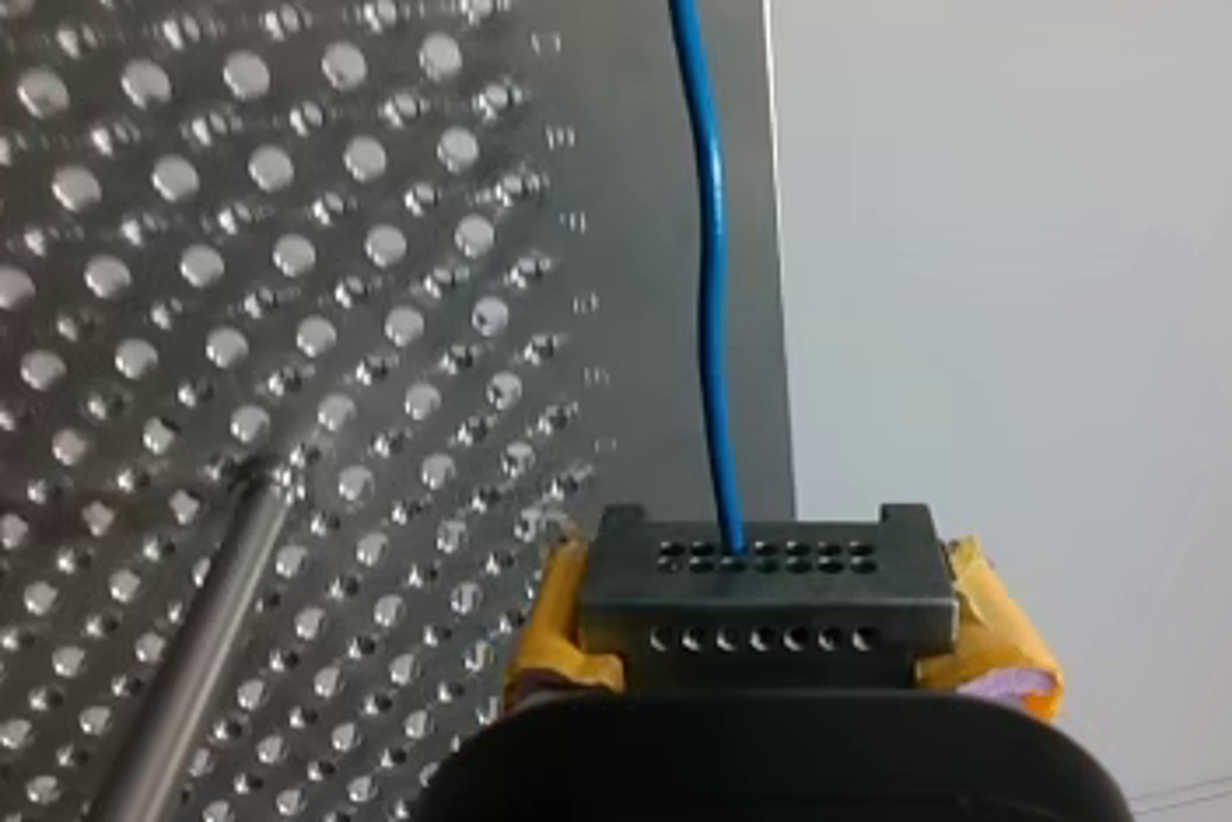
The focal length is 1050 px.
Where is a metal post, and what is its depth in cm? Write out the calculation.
Pixel: (208, 641)
Endpoints: (175, 640), (227, 662)
Apparent span = sqrt((227 - 175)^2 + (662 - 640)^2) = 56 px
Physical span: about 1.0 cm
Distance from the camera = focal length * physical span / apparent span = 1050 * 1.0 / 56 = 18.8 cm
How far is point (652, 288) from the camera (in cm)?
25.9
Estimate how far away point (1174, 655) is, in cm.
127.2
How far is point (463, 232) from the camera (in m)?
0.244
